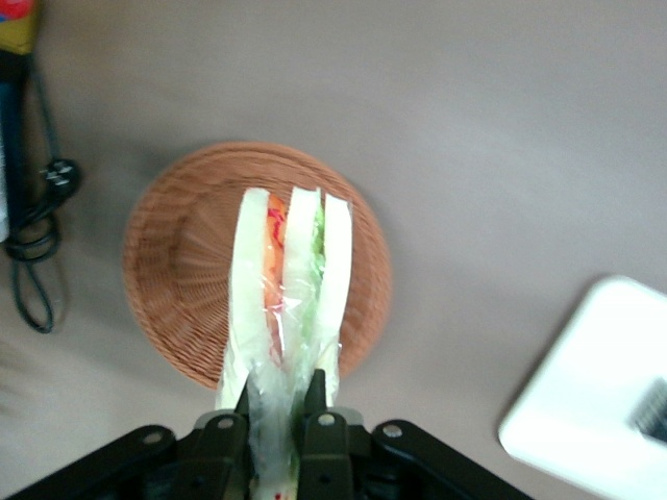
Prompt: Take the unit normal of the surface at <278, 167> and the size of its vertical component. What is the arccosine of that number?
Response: 59°.

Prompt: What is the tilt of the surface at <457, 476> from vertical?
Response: 9°.

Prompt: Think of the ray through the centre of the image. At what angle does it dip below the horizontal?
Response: 76°.

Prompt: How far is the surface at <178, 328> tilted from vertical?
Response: 37°.

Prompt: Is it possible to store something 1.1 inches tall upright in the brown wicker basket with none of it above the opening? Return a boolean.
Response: True

